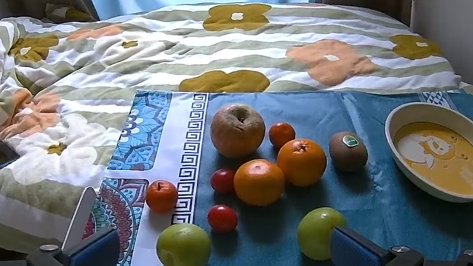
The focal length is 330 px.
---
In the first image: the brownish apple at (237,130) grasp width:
7cm.
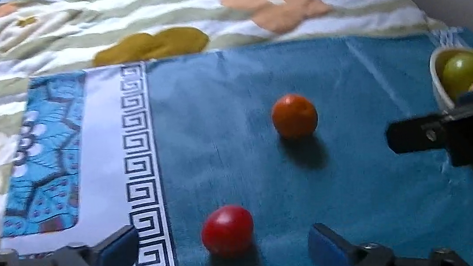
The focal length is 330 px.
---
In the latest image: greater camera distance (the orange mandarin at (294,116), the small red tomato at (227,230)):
The orange mandarin.
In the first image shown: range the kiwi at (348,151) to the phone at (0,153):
86cm.
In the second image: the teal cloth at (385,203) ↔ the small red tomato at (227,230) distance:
12cm.
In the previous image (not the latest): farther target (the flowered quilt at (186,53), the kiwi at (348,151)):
The flowered quilt.
